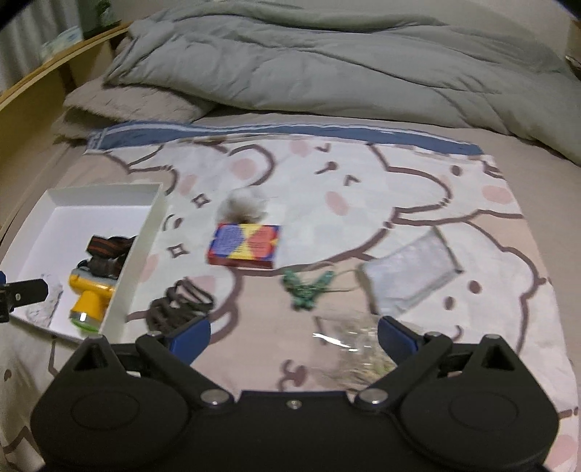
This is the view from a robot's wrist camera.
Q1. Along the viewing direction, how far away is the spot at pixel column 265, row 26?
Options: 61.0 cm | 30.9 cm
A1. 61.0 cm

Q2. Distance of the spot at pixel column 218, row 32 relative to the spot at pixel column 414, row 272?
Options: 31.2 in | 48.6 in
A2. 31.2 in

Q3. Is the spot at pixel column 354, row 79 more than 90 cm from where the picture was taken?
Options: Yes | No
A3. No

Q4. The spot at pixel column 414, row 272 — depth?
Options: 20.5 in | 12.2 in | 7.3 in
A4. 12.2 in

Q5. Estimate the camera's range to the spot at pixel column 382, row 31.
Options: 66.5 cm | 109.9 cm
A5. 66.5 cm

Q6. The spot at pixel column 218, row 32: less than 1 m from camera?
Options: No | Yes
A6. Yes

